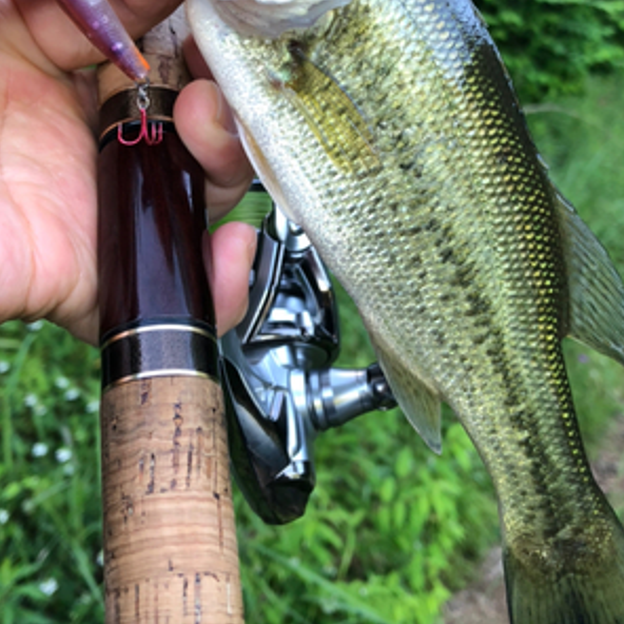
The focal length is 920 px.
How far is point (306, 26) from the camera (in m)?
0.202
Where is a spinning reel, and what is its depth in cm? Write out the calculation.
Pixel: (289, 374)
Opposite edges: (260, 188), (281, 521)
Apparent span = sqrt((281 - 260)**2 + (521 - 188)**2) = 334 px
Real span ~ 8.7 cm
Distance from the camera = focal length * real span / apparent span = 920 * 8.7 / 334 = 24.0 cm
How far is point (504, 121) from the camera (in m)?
0.210
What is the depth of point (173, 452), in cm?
17.2
